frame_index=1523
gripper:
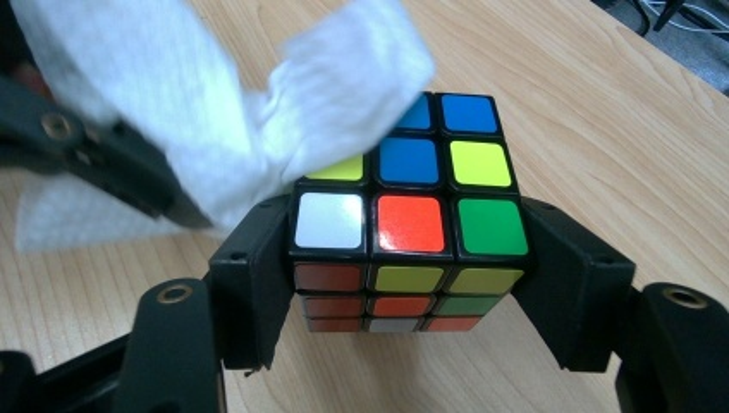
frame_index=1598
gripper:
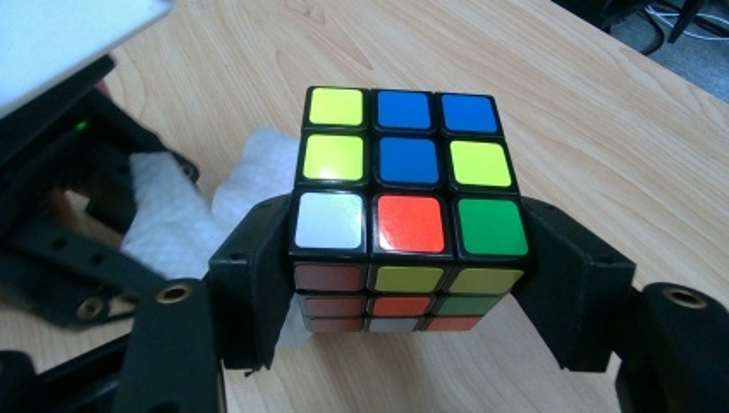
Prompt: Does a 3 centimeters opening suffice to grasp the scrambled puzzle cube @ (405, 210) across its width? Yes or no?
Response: No

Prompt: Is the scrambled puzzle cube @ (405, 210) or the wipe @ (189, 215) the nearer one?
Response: The scrambled puzzle cube

